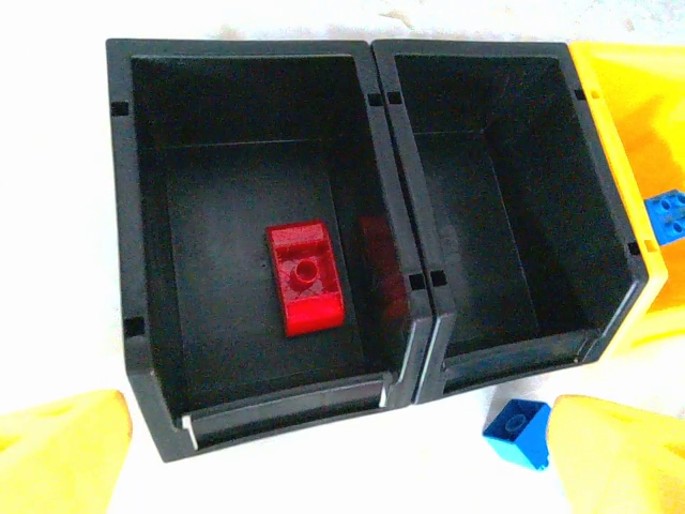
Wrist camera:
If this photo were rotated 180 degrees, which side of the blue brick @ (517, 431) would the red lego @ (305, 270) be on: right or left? right
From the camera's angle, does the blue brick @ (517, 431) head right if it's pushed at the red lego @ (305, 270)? no
